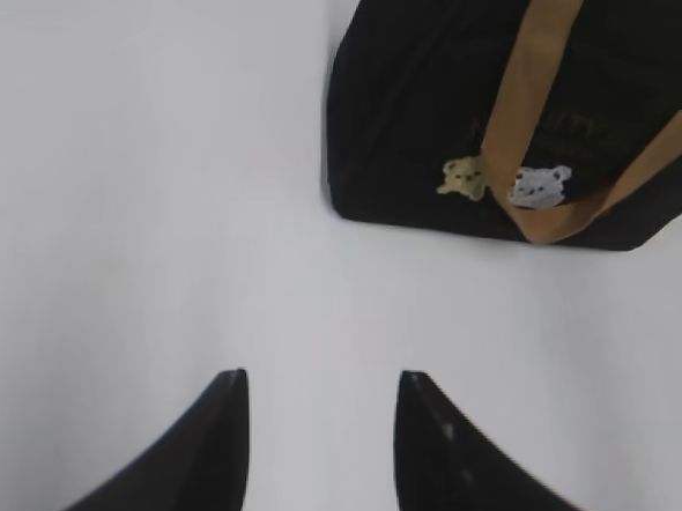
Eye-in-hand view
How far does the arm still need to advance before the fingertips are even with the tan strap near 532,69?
21.2 cm
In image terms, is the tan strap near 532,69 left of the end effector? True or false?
false
